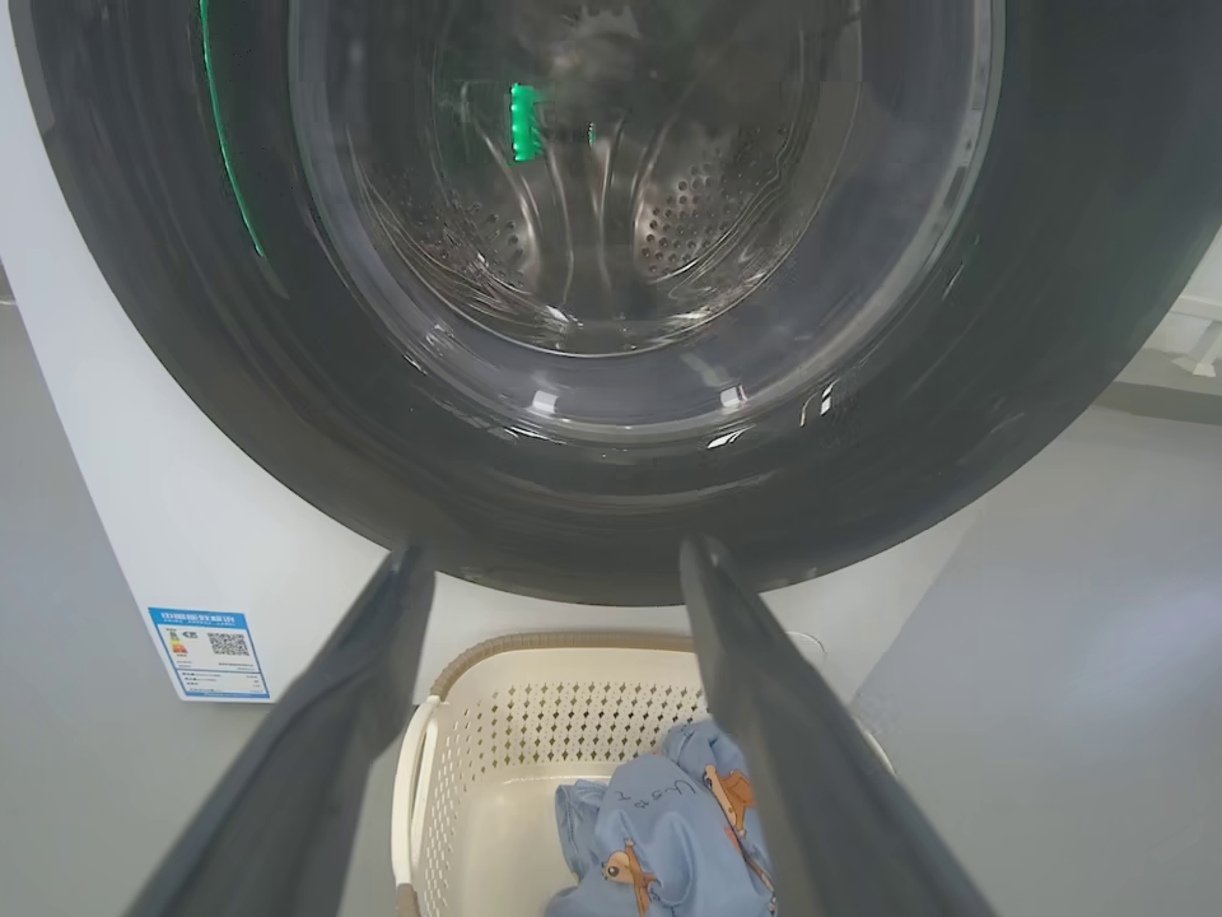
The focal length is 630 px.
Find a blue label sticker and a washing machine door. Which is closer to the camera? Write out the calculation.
Blue label sticker: at (209, 652), depth ~ 44.8 cm
Washing machine door: at (1097, 256), depth ~ 27.3 cm
Depths: 27.3 < 44.8
Closer: washing machine door
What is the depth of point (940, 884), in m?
0.058
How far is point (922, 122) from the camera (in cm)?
28.0
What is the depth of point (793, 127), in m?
0.316
